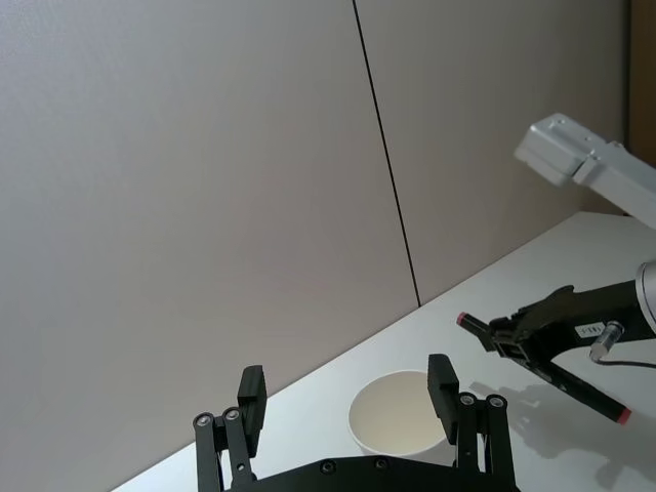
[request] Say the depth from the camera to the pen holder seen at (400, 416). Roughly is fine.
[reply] Roughly 0.35 m.
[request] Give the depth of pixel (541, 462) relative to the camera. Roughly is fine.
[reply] It's 0.36 m away.
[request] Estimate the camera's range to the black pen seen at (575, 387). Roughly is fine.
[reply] Roughly 0.31 m.
